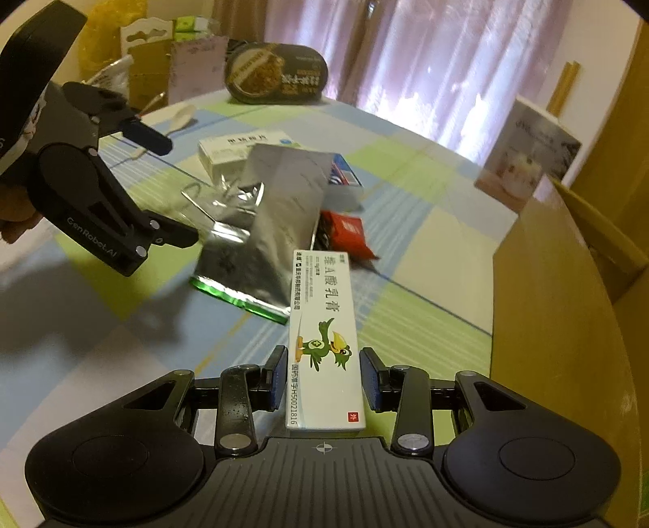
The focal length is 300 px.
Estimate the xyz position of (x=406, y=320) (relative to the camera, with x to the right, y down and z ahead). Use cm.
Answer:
(7.0, 3.3, 24.6)

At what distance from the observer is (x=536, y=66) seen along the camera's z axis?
81.3 centimetres

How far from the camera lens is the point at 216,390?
0.083m

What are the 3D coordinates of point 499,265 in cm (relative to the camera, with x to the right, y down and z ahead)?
(20.0, -1.8, 30.6)

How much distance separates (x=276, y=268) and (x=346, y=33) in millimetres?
1442

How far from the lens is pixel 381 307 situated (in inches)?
9.85

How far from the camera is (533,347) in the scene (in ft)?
0.569

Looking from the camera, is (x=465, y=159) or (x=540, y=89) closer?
(x=465, y=159)

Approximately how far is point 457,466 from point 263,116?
555 mm

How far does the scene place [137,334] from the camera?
0.183m

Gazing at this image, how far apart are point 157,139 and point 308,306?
0.672 feet

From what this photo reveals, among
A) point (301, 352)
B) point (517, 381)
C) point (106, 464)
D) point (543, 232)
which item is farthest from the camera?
point (543, 232)

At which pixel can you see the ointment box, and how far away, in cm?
(323, 337), 14.5 cm

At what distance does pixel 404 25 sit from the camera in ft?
3.222

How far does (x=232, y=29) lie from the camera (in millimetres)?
1315

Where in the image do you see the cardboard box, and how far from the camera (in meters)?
(548, 325), 0.164 meters

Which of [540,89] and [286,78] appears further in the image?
[540,89]

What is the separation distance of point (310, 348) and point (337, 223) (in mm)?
157

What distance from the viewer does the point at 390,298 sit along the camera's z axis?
25.9 centimetres
